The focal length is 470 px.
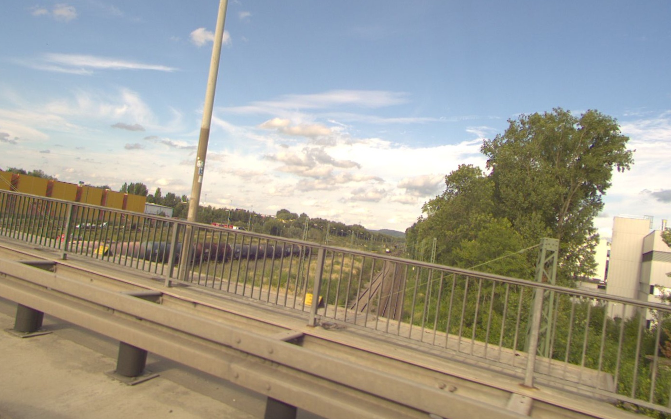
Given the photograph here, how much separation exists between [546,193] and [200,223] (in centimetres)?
8032

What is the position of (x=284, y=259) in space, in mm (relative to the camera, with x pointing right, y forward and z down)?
(-668, 6096, 617)

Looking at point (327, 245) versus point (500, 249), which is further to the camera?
point (500, 249)

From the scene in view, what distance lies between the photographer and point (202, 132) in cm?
729

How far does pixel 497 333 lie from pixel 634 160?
59.9 m

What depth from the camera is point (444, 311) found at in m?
67.5

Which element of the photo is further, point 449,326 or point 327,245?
point 449,326

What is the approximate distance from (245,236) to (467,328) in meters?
47.9

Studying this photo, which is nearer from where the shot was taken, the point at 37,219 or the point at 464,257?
the point at 37,219

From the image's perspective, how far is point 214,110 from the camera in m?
7.37

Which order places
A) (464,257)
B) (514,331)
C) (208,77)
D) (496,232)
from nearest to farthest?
(208,77), (514,331), (496,232), (464,257)

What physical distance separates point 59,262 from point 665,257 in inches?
3647

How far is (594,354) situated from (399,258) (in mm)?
17715

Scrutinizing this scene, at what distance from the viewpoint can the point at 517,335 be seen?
21552 mm

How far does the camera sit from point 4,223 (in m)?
8.83

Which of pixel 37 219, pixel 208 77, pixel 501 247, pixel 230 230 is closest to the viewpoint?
pixel 230 230

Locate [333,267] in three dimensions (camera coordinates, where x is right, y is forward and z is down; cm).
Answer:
(-3, 571, 67)

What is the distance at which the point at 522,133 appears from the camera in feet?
265

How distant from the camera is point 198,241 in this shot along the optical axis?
673 centimetres

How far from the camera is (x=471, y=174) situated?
76704 mm

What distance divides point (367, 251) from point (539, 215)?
79590mm

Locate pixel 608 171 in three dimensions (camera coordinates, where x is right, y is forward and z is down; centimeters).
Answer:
(4469, 7914, -600)

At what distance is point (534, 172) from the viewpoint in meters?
80.4
